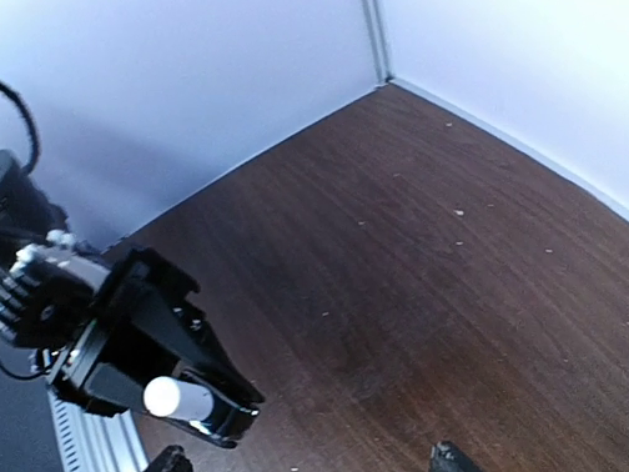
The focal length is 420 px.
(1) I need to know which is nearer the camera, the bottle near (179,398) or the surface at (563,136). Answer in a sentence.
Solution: From the camera's viewpoint, the closer of the bottle near (179,398) and the surface at (563,136) is the bottle near (179,398).
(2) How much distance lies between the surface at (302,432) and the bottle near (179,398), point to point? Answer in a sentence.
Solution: The surface at (302,432) and the bottle near (179,398) sit about 32.4 cm from each other.
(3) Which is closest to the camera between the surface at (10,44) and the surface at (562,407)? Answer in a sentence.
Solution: In this photo, of the surface at (10,44) and the surface at (562,407), the one closer to the camera is the surface at (562,407).
